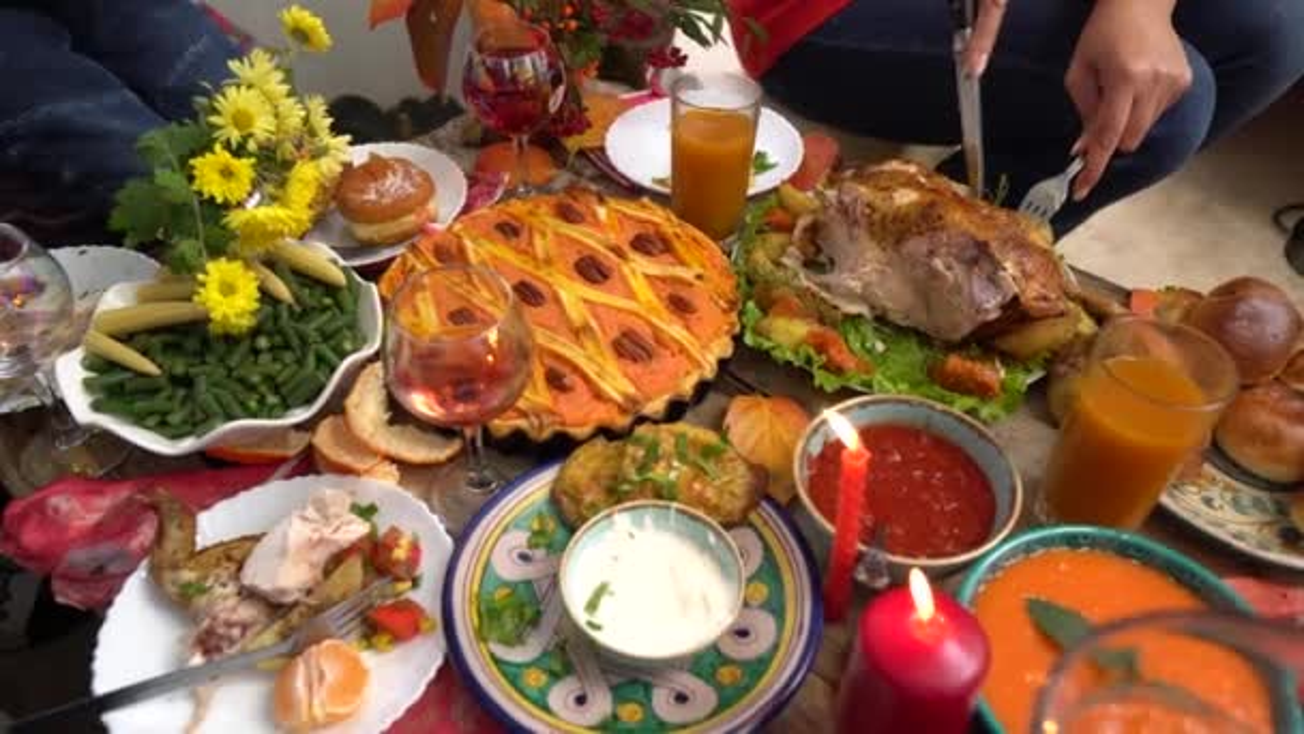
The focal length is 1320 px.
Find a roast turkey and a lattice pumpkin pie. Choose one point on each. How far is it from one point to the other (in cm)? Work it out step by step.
Roast turkey: pixel (927, 256), depth: about 100.3 cm
Lattice pumpkin pie: pixel (595, 305), depth: about 103.9 cm
Offset across the image: about 25.7 cm
Depth offset = 103.9 - 100.3 = 3.6 cm
Straight-line distance = sqrt(offset across the image^2 + depth offset^2) = sqrt(25.7^2 + 3.6^2) = 26.0 cm
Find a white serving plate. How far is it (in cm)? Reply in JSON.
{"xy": [226, 430], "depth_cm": 88.5}
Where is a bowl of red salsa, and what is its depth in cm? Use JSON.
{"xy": [914, 481], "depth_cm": 88.2}
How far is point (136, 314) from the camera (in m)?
0.948
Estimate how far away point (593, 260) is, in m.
1.075
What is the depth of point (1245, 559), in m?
0.883
